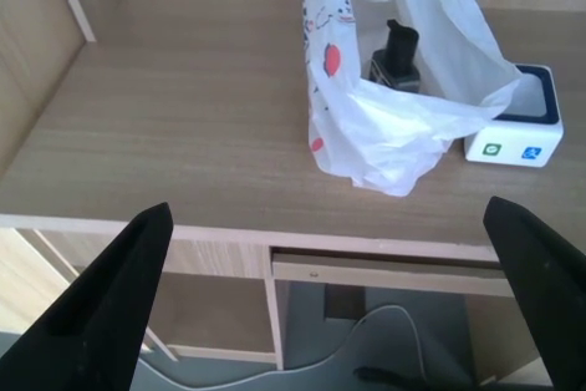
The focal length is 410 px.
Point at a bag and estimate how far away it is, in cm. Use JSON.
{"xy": [383, 130], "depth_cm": 35.2}
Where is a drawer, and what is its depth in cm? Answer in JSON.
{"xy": [195, 257], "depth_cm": 52.2}
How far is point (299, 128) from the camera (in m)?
0.52
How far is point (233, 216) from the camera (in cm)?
44.6
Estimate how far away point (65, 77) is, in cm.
60.1
